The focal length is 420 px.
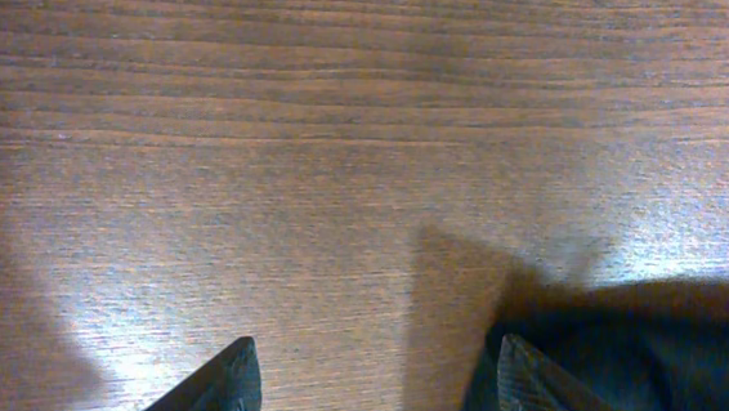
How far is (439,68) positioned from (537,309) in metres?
0.113

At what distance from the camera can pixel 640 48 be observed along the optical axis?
15.3 cm

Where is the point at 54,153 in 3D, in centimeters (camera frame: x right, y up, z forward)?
(-10.8, 1.8, 15.0)

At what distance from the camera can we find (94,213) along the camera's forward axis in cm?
15.7

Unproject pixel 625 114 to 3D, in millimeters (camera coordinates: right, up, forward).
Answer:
(103, 36, 160)

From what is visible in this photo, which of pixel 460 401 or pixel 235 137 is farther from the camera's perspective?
pixel 460 401

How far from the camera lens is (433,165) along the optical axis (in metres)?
0.161

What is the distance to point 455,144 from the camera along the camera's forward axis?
6.26 inches

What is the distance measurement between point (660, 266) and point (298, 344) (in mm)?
164

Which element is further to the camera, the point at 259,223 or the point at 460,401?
the point at 460,401

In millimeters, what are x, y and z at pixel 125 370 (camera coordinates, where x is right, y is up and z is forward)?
(-99, -68, 176)

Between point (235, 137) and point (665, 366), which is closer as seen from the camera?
point (235, 137)

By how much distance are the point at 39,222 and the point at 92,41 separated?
0.224 feet

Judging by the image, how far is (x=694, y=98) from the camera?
0.160 metres

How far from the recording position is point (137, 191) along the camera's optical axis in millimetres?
156

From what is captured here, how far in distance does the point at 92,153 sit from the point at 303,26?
8.7 cm

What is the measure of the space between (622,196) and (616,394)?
8.7 centimetres

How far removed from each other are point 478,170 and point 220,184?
0.322ft

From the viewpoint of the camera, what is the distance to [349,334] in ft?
0.586

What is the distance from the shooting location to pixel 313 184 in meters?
0.159

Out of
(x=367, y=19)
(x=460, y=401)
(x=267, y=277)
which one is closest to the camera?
(x=367, y=19)

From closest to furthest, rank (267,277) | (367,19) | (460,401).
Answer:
(367,19)
(267,277)
(460,401)

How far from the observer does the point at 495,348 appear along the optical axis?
0.611 feet
